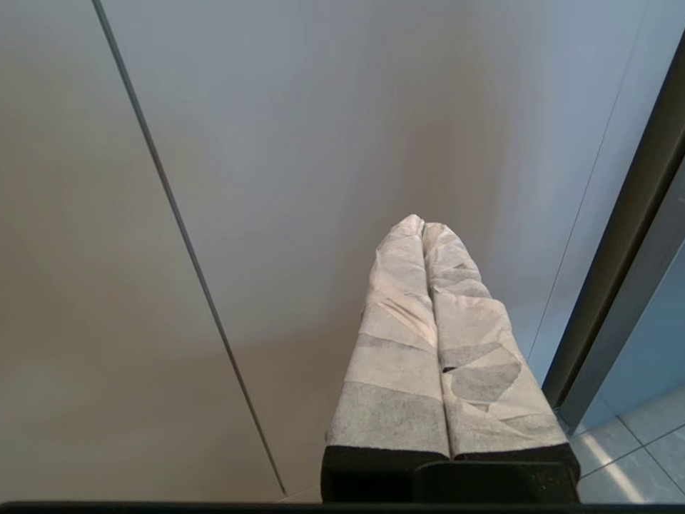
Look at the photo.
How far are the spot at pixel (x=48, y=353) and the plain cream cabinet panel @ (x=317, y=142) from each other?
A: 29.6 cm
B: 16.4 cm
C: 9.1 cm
A
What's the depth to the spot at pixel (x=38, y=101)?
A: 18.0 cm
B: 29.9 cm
B
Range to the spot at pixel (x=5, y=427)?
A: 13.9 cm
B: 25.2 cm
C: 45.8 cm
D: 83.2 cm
C
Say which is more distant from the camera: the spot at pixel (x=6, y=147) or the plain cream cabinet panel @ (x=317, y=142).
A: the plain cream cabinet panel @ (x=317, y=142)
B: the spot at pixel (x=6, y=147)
A
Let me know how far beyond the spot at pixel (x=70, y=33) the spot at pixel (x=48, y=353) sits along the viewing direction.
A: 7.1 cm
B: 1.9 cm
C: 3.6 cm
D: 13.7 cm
D
